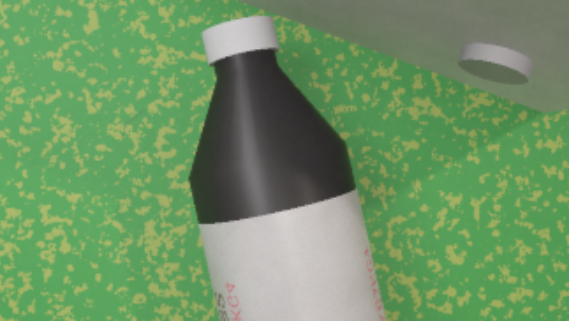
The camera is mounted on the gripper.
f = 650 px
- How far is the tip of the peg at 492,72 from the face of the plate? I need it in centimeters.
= 0.6
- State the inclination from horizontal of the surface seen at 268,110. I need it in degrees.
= 29
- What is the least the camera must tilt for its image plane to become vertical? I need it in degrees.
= 83
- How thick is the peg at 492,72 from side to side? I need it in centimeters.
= 2.7
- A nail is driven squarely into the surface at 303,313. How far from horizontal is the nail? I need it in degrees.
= 86
